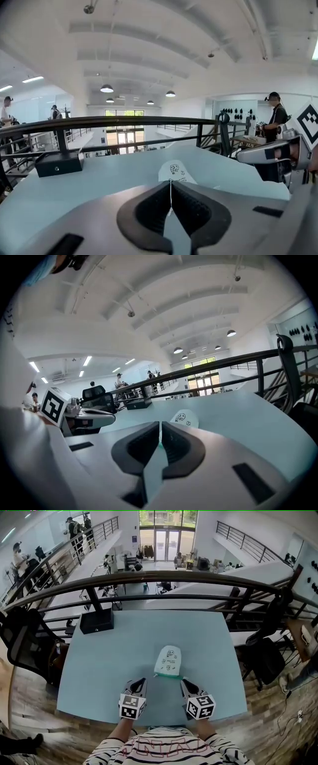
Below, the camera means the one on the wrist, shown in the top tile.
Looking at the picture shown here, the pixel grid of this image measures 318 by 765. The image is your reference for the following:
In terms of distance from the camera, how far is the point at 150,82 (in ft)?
18.85

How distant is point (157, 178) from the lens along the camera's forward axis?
0.37 metres

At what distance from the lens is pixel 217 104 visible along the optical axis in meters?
5.32

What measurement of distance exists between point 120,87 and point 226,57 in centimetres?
647.1

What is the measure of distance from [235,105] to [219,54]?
317.2cm

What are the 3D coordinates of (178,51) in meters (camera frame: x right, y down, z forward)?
(0.738, -3.312, 3.403)

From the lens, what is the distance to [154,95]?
24.832ft

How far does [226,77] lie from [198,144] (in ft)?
14.92

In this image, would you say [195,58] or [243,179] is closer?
[243,179]

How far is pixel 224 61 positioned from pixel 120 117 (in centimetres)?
533.0

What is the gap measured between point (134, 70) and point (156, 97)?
3168mm

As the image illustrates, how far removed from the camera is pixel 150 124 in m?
0.81

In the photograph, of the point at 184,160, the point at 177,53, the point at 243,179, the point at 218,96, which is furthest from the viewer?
the point at 218,96

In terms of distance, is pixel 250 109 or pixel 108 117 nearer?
pixel 108 117

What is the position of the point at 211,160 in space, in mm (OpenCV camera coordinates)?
(339, 212, 520)

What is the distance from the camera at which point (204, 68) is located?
445.5 centimetres

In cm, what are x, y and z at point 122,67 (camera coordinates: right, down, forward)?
(-194.6, -315.2, 436.1)

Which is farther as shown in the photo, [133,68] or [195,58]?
[133,68]

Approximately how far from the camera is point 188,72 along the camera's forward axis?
5.12 m

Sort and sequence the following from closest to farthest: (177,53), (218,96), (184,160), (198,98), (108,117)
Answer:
(184,160) < (108,117) < (177,53) < (218,96) < (198,98)

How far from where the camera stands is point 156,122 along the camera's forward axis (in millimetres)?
820

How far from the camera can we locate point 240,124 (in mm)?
2080

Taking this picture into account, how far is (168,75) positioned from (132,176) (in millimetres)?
6090
